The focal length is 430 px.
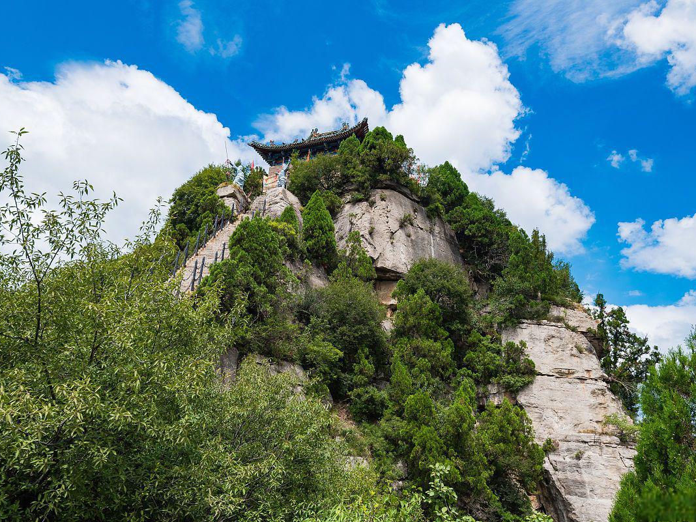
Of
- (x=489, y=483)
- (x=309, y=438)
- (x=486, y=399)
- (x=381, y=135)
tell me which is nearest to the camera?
(x=309, y=438)

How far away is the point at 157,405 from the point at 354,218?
25341mm

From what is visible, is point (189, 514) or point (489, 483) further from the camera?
point (489, 483)

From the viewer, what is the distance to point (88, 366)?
22.1 feet

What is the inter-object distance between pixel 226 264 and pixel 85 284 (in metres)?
9.19

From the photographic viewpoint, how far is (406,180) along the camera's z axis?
3384 cm

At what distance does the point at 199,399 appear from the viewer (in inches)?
319

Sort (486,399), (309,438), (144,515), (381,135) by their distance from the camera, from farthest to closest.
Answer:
(381,135) → (486,399) → (309,438) → (144,515)

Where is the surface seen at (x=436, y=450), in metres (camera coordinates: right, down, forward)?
(3.29, 6.98, 15.83)

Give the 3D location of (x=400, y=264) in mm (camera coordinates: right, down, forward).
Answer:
(3557, 207, 29049)

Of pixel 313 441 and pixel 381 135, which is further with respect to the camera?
pixel 381 135

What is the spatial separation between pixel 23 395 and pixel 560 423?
67.1 ft

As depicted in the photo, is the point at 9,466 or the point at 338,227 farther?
the point at 338,227

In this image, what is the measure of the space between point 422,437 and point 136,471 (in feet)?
38.3

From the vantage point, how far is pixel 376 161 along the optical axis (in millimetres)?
33259

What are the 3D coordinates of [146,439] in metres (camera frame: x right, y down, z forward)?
(-3.20, 2.84, 6.98)

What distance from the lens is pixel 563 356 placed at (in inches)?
870

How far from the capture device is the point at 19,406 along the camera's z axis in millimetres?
5338

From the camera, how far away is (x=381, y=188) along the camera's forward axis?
33.3 meters

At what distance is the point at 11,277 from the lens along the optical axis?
807 centimetres

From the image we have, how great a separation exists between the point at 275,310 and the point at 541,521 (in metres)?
14.5

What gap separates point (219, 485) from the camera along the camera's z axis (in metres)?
7.48

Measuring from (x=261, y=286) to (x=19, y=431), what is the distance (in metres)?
12.7
